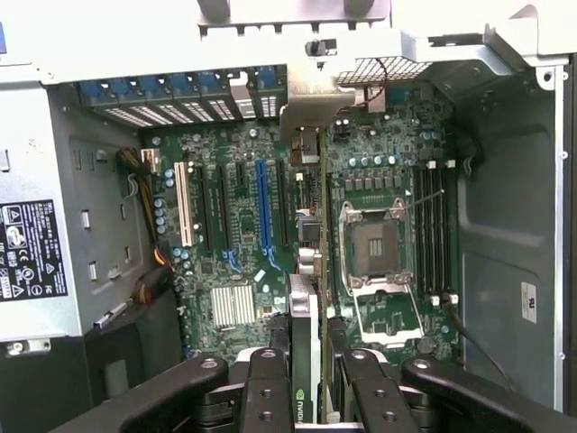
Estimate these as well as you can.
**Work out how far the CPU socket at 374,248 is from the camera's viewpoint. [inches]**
15.0 inches

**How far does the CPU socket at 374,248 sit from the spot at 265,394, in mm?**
310 millimetres

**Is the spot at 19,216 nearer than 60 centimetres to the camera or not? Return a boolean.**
true

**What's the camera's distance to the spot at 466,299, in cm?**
38.0 centimetres

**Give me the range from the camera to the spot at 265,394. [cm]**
8.7 centimetres

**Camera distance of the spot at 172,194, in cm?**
36.8 centimetres

